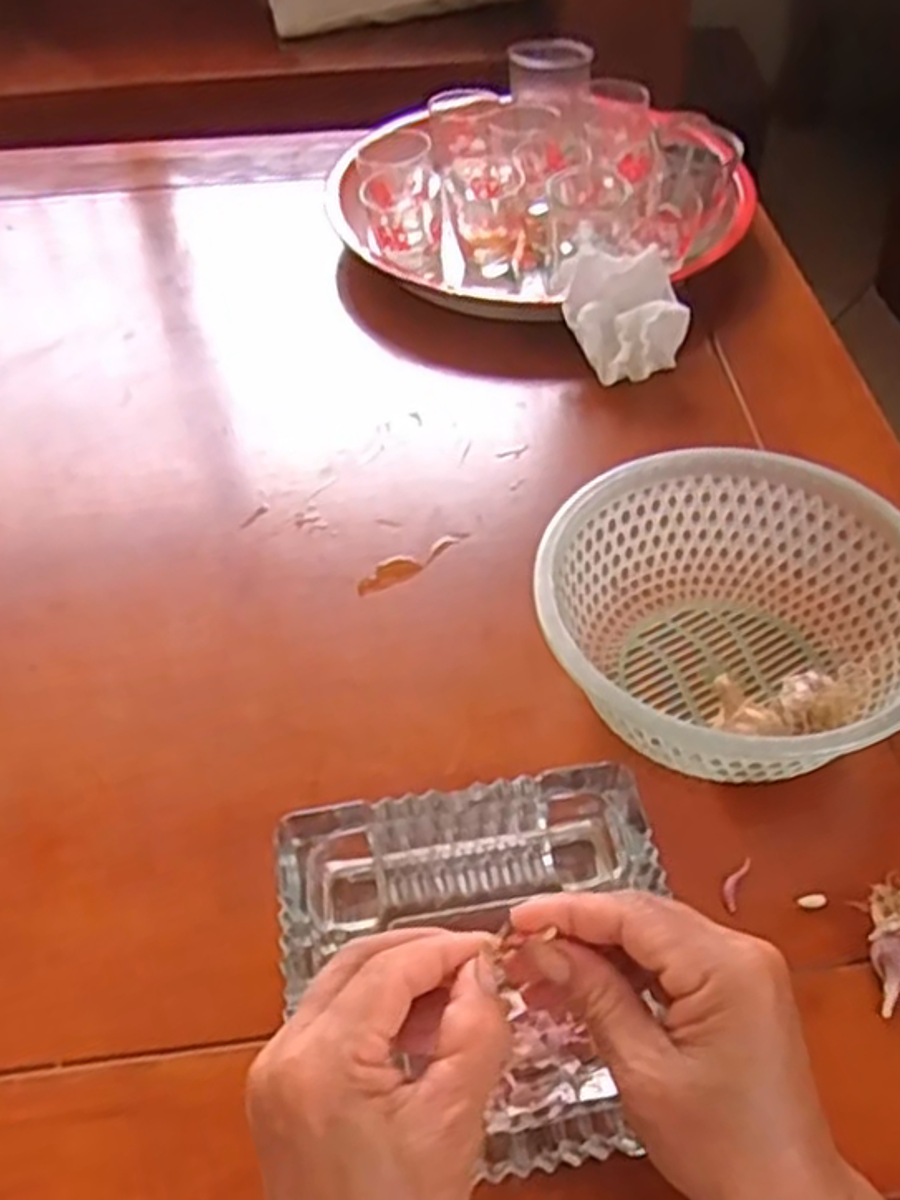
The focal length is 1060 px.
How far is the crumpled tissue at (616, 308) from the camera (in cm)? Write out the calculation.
Edge pixels: (609, 252), (609, 386)
Real size ≈ 8.6 cm
Apparent size = 386 − 252 = 134 px
Distance from the camera = focal length × real size / apparent size = 1060 × 8.6 / 134 = 68.0 cm
